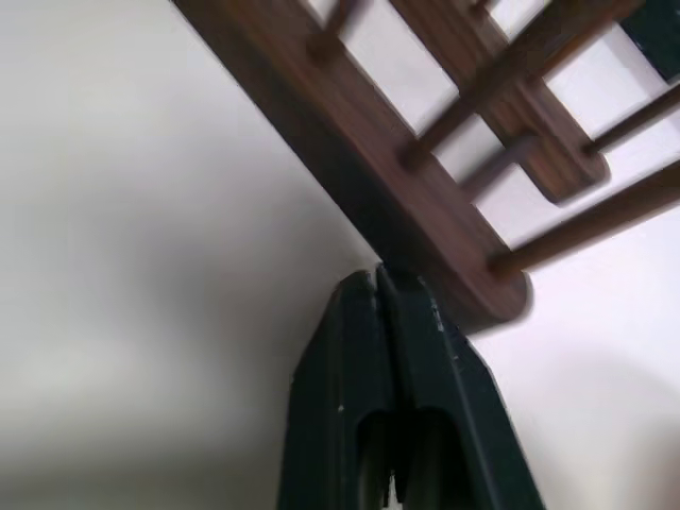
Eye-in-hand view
What's the depth of point x=520, y=315 in this frame (m)?
Answer:
0.098 m from the camera.
Of point x=398, y=478 and point x=542, y=139, which is a longer way from the camera?
Answer:
Point x=542, y=139.
Camera distance of point x=381, y=101 (m)?
Answer:
The camera is 0.104 m from point x=381, y=101.
In this picture, how far from the camera is point x=230, y=92 (m)?
Answer:
Around 0.112 m.
